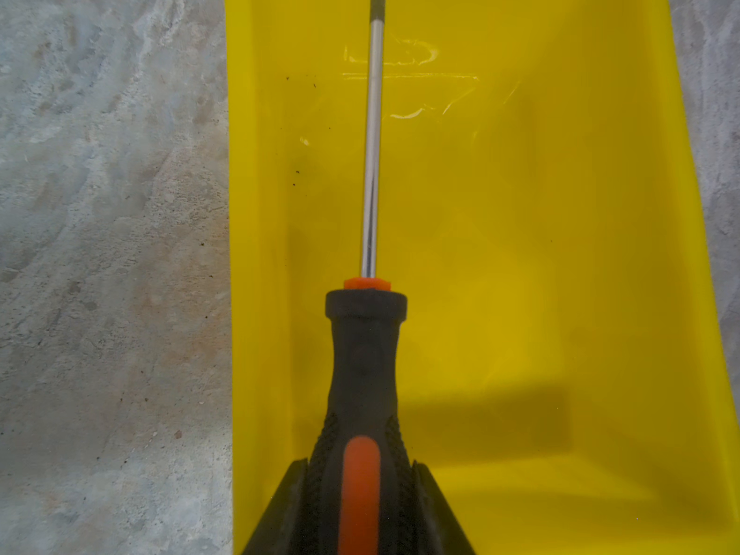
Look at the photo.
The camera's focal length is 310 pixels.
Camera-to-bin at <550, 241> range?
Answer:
18.6cm
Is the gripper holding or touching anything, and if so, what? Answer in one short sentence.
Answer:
The gripper appears to be holding a screwdriver by its handle.
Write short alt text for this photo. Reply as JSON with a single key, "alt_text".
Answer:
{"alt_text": "A screwdriver with a black and orange handle, seen from above over a yellow tray on a mottled grey surface."}
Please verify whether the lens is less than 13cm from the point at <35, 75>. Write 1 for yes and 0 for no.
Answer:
0
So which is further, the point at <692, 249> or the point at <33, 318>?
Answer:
the point at <33, 318>
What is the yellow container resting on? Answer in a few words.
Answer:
A mottled grey surface
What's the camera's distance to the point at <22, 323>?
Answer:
15.7cm
